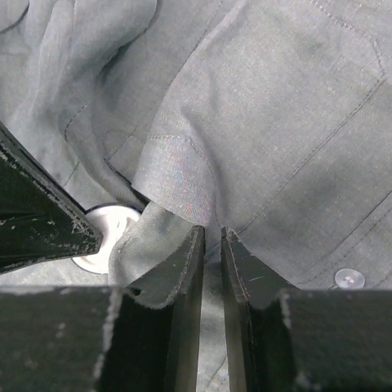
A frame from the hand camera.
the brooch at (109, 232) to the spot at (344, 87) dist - 13.9 cm.
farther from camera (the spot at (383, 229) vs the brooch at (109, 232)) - The brooch at (109, 232).
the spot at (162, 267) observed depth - 9.6 cm.
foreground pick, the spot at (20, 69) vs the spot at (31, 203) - The spot at (31, 203).
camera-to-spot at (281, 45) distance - 16.2 cm.
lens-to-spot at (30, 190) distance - 13.3 cm.
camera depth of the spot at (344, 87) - 15.1 cm.
